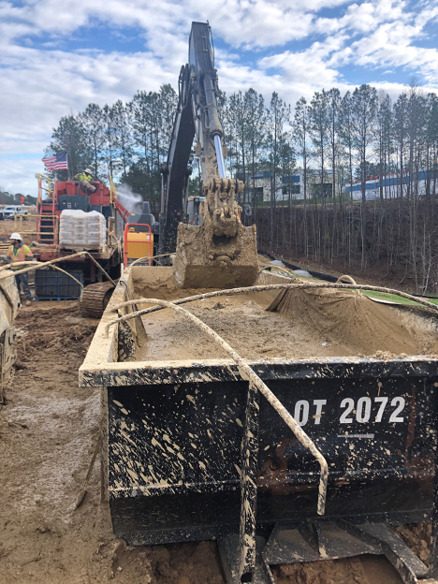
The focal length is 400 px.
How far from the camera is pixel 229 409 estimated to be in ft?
6.60

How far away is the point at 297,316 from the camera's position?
528 centimetres

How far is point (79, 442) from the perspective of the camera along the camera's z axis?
3.61 meters

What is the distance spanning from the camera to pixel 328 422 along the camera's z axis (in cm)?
207

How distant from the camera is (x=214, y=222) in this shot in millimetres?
5043

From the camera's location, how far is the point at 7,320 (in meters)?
4.49

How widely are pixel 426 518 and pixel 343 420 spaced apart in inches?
33.9

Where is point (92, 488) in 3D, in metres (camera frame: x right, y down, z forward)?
(-0.92, 1.42, 2.91)

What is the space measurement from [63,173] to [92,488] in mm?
46102

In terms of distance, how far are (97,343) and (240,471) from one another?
106cm

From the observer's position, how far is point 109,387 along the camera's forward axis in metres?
1.89

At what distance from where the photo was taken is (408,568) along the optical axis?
1949 millimetres

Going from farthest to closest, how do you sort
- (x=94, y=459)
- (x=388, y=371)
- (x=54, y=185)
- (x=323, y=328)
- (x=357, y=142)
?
(x=357, y=142) > (x=54, y=185) > (x=323, y=328) > (x=94, y=459) > (x=388, y=371)

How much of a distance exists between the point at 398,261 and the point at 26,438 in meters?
32.2

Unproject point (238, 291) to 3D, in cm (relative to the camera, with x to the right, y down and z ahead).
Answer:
(13, 0, 278)

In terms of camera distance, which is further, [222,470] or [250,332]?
[250,332]

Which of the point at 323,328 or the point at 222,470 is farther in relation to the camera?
the point at 323,328

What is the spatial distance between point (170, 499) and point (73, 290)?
989 cm

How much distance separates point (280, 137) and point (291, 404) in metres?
39.9

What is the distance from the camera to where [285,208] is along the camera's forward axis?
4206cm

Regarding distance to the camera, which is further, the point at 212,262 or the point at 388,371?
the point at 212,262

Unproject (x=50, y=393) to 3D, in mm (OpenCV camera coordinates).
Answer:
(-1981, 1191, 4703)

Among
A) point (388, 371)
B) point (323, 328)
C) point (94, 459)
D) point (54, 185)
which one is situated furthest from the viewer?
point (54, 185)
